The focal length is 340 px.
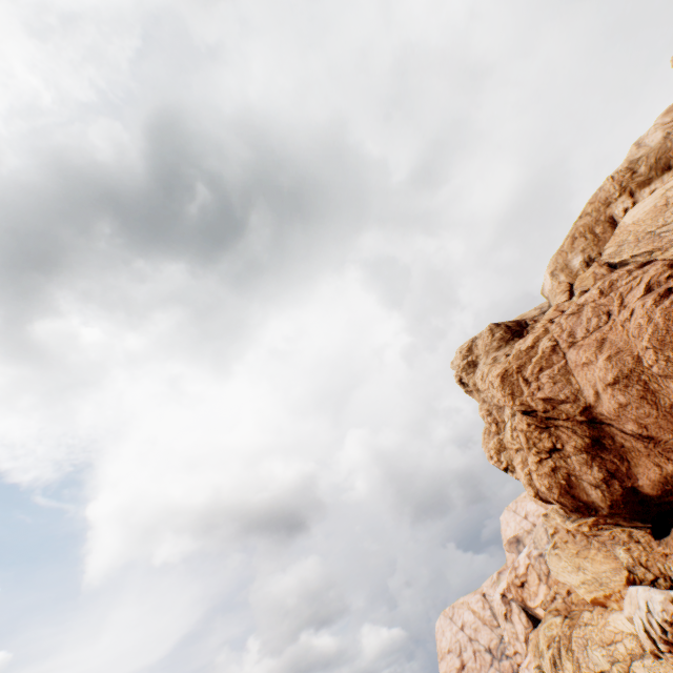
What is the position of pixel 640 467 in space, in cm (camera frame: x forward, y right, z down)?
(1941, 1756, 755)

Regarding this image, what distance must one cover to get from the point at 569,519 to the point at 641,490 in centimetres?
5217

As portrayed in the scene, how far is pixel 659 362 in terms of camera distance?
57.2 feet

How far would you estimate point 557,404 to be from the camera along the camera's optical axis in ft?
71.7

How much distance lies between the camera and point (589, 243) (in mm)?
30172

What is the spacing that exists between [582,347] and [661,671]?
6248 cm

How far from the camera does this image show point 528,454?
2438cm

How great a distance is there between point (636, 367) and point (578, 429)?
17.6 ft

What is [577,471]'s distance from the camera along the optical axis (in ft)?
71.4

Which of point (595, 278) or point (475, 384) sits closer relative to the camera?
point (595, 278)

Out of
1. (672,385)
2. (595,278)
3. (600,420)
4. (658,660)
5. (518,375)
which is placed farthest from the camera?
(658,660)

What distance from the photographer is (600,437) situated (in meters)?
20.6

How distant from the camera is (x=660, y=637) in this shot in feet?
152

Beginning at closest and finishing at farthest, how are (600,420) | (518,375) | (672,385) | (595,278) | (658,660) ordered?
(672,385) < (600,420) < (518,375) < (595,278) < (658,660)

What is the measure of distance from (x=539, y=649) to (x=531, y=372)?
7389cm

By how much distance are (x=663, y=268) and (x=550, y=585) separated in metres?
88.6

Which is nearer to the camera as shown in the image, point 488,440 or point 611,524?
point 488,440

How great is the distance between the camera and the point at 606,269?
2738 centimetres

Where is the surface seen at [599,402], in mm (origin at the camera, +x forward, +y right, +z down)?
(19969, 15632, 3900)

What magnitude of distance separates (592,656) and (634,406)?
223 feet

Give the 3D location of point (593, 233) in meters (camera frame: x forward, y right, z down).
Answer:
(29.91, 22.85, -9.11)

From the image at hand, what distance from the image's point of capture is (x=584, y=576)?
2420 inches
